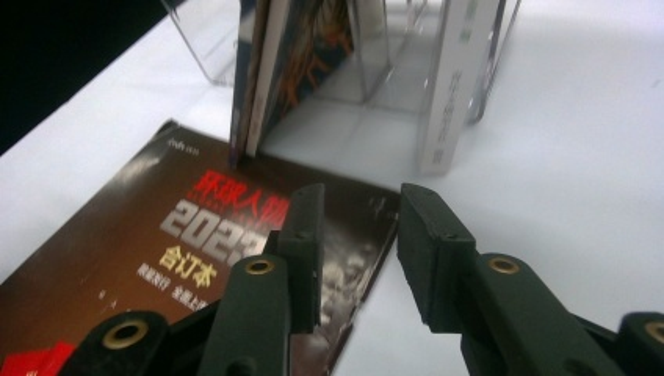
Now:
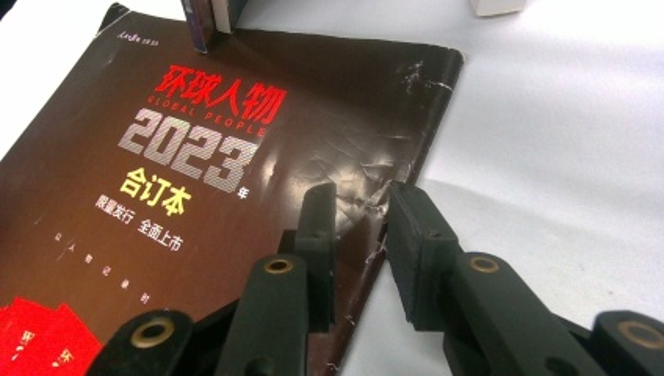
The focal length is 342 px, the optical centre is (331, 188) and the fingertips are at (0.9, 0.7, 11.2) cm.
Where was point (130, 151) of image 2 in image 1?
[170, 232]
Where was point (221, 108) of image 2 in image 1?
[245, 210]
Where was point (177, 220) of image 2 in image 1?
[204, 290]
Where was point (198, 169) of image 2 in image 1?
[223, 253]
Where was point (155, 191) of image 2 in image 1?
[188, 266]
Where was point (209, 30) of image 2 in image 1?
[240, 151]
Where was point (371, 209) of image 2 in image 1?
[346, 294]
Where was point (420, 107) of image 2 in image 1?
[382, 230]
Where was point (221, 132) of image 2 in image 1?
[243, 228]
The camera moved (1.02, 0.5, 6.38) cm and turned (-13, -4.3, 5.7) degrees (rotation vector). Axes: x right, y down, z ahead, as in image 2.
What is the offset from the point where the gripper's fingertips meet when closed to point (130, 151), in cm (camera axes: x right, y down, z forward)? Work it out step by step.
In image 1: (170, 232)
Lens distortion: small
Corrected for the turn = (170, 232) rotated by (13, 4.3, -5.7) degrees = (203, 168)
Parallax in x = 203 - 130 = 73 px
Pixels from centre = 203 - 331 = -128 px
Depth = (focal length · move right - pixels from centre · move ahead) / parallax = (342 · 1.02 - (-128) · 6.38) / 73 = (348.84 - (-816.64)) / 73 = 1165.48 / 73 = 16.0 cm
Right of the camera = (x - centre x) · depth / focal length = (130 - 331) · 16.0 / 342 = -9.4 cm
Down from the camera = (y - centre y) · depth / focal length = (151 - 188) · 16.0 / 342 = -1.7 cm
From the fingertips = (right, down, depth) - fingertips = (-9.4, -1.7, 16.0) - (0.9, 0.7, 11.2) = (-10.3, -2.4, 4.8) cm
Is that point where the fingertips would close? no
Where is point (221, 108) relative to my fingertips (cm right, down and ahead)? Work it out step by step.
In image 1: (245, 210)
Lens distortion: small
Corrected for the turn = (245, 210) rotated by (13, 4.3, -5.7) degrees = (270, 139)
Parallax in x = 270 - 221 = 49 px
Pixels from centre = 270 - 331 = -61 px
Depth = (focal length · move right - pixels from centre · move ahead) / parallax = (342 · 1.02 - (-61) · 6.38) / 49 = (348.84 - (-389.18)) / 49 = 738.02 / 49 = 15.1 cm
Right of the camera = (x - centre x) · depth / focal length = (221 - 331) · 15.1 / 342 = -4.9 cm
Down from the camera = (y - centre y) · depth / focal length = (108 - 188) · 15.1 / 342 = -3.5 cm
From the fingertips = (right, down, depth) - fingertips = (-4.9, -3.5, 15.1) - (0.9, 0.7, 11.2) = (-5.8, -4.2, 3.9) cm
Is that point where the fingertips would close? no
